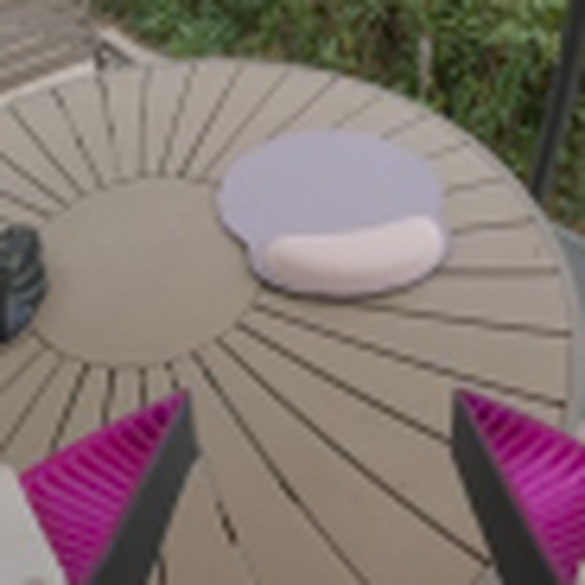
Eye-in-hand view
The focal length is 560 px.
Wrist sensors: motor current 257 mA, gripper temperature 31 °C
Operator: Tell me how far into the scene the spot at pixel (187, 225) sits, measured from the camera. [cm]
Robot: 54.9
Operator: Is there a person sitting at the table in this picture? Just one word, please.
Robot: No
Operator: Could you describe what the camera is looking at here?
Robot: The camera looks down at a round outdoor table with dark lines radiating from a plain central disc. A mouse pad with a padded wrist rest lies on it, and a dark object is partly visible at the left edge. Two gripper fingers reach in from the bottom, and there is greenery in the background.
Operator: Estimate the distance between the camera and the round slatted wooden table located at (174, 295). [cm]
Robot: 49.0
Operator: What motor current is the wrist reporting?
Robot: The motor current is 257 mA.
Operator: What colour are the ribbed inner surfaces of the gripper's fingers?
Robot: They are bright magenta.
